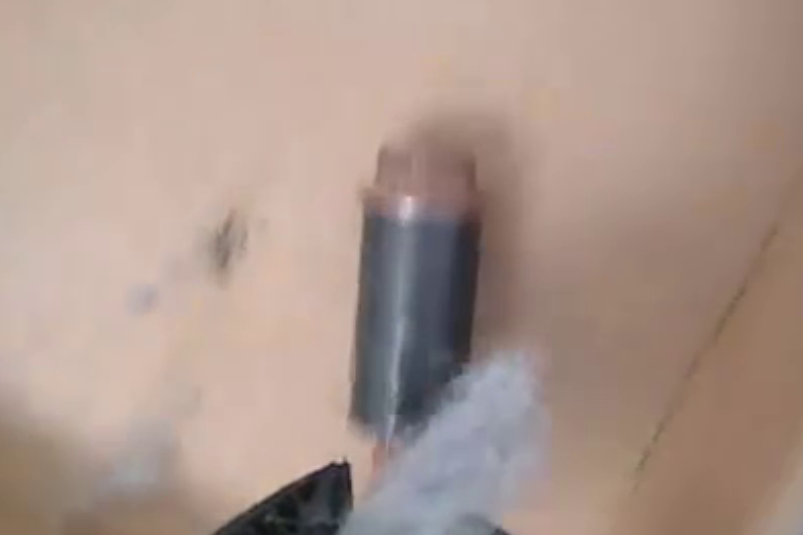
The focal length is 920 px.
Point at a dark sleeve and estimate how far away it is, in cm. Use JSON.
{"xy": [415, 311], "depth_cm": 14.7}
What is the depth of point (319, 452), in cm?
16.1
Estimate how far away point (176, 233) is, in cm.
15.2
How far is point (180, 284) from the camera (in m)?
0.153
